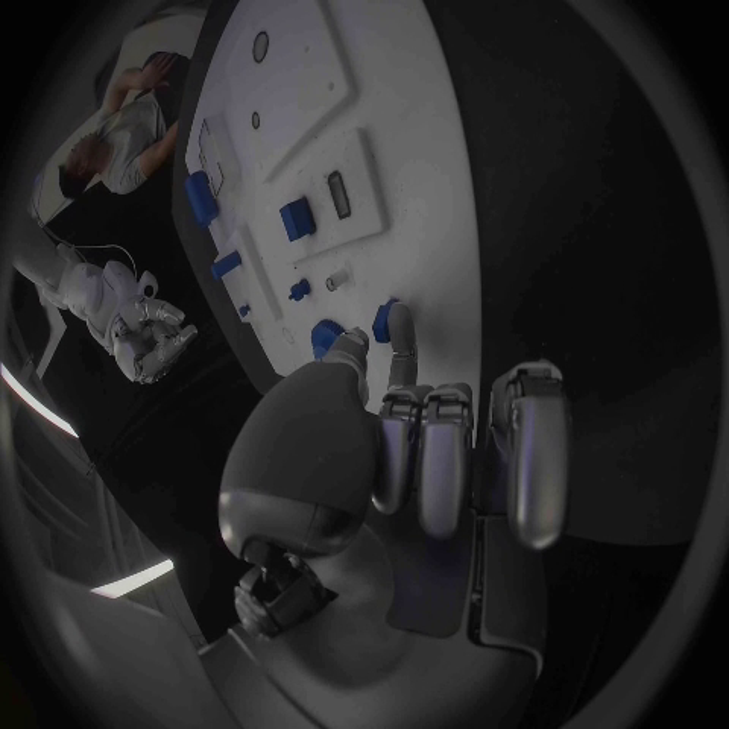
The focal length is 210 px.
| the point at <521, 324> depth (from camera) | 102 millimetres. |
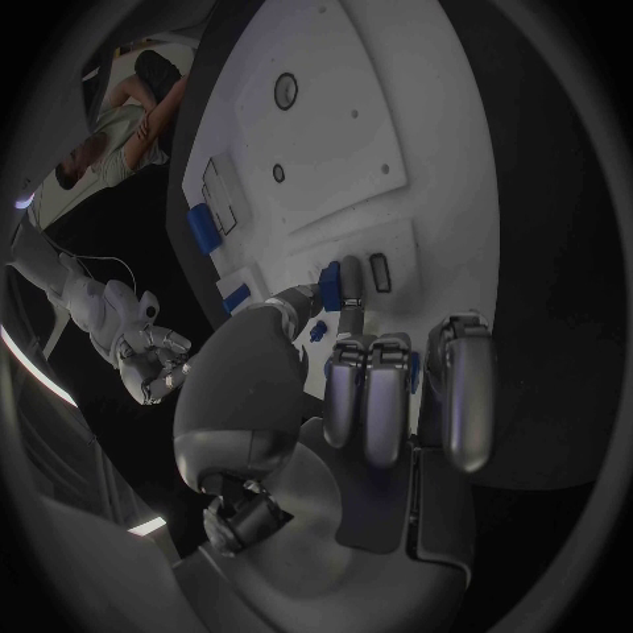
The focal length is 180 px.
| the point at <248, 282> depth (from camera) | 226 millimetres. |
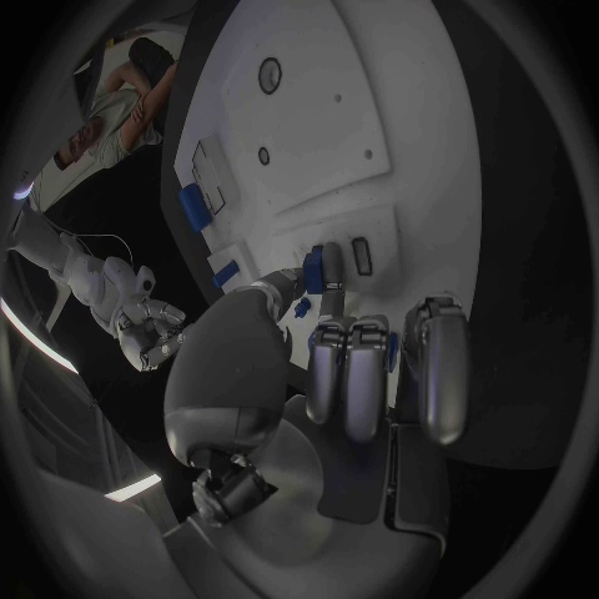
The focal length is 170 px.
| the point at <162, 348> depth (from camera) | 229 millimetres. |
